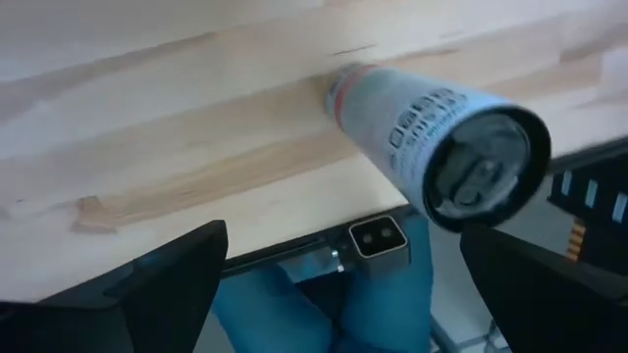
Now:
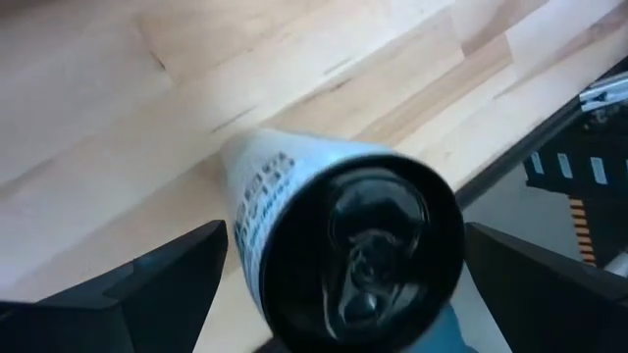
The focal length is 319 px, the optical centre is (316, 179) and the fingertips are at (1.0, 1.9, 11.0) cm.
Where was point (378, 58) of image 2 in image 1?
[487, 39]
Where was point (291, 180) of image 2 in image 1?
[467, 106]
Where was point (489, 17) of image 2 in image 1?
[595, 35]
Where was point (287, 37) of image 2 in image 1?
out of view
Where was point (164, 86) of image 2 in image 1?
[313, 5]
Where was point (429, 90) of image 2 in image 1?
[518, 81]
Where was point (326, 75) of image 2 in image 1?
[441, 38]
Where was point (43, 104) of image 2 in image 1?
out of view
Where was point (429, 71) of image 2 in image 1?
[524, 64]
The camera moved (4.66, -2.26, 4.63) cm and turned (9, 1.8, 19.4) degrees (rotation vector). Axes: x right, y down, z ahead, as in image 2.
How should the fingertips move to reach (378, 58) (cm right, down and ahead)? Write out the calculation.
In image 1: (487, 39)
Lens distortion: small
With the camera's turn undone = (487, 39) rotated by (-9, -1.8, -19.4) degrees = (421, 54)
Disparity in x = 421 - 378 = 43 px
Pixels from centre = 421 - 316 = 105 px
Depth = (focal length · move right - pixels from centre · move ahead) / disparity = (319 · 4.66 - 105 · 4.63) / 43 = (1486.54 - 486.15) / 43 = 1000.39 / 43 = 23.3 cm
Right of the camera = (x - centre x) · depth / focal length = (378 - 316) · 23.3 / 319 = 4.5 cm
Down from the camera = (y - centre y) · depth / focal length = (58 - 179) · 23.3 / 319 = -8.8 cm
From the fingertips = (right, down, depth) - fingertips = (4.5, -8.8, 23.3) - (1.0, 1.9, 11.0) = (3.5, -10.7, 12.3) cm
Between the fingers? no
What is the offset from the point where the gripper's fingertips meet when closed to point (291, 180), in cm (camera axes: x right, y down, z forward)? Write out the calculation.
In image 1: (467, 106)
Lens distortion: small
With the camera's turn undone = (467, 106) rotated by (-9, -1.8, -19.4) degrees = (427, 115)
Disparity in x = 427 - 291 = 136 px
Pixels from centre = 427 - 316 = 111 px
Depth = (focal length · move right - pixels from centre · move ahead) / disparity = (319 · 4.66 - 111 · 4.63) / 136 = (1486.54 - 513.93) / 136 = 972.61 / 136 = 7.2 cm
Right of the camera = (x - centre x) · depth / focal length = (291 - 316) · 7.2 / 319 = -0.6 cm
Down from the camera = (y - centre y) · depth / focal length = (180 - 179) · 7.2 / 319 = 0.0 cm
From the fingertips = (right, down, depth) - fingertips = (-0.6, 0.0, 7.2) - (1.0, 1.9, 11.0) = (-1.6, -1.9, -3.8) cm
Between the fingers? no
